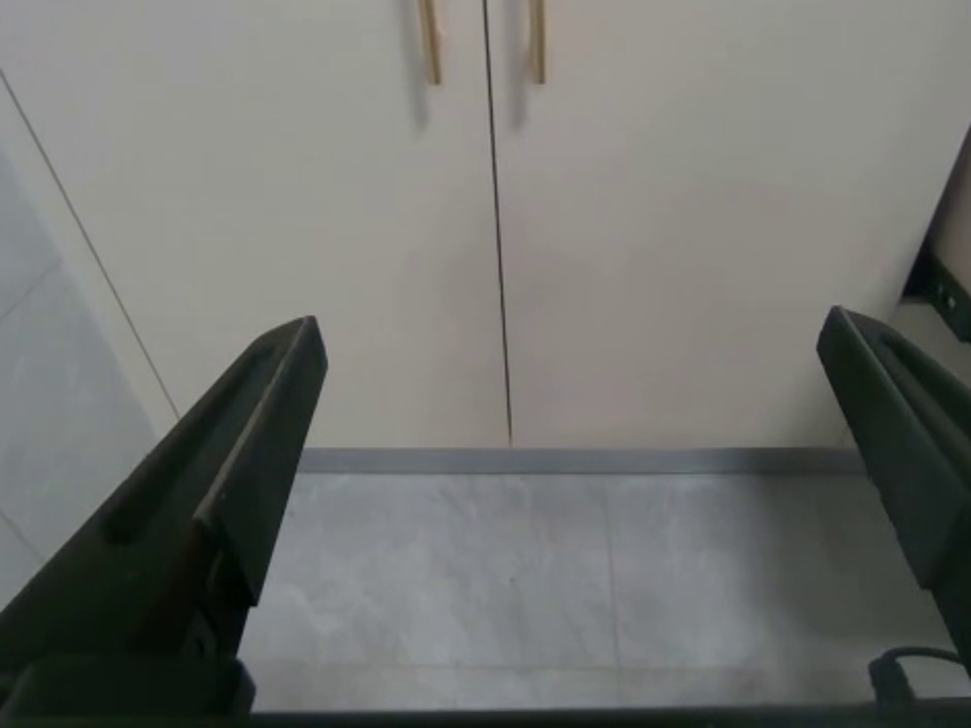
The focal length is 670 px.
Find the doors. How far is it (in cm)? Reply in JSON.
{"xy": [693, 213], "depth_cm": 60.8}
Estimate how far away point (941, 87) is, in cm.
52.9
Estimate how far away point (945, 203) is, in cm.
61.0
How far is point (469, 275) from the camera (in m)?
0.656
